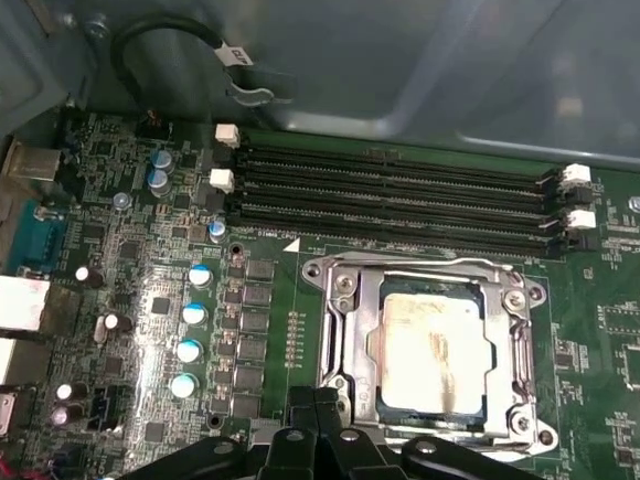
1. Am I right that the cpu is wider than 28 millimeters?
Yes
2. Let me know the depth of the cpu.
Approximately 167 millimeters
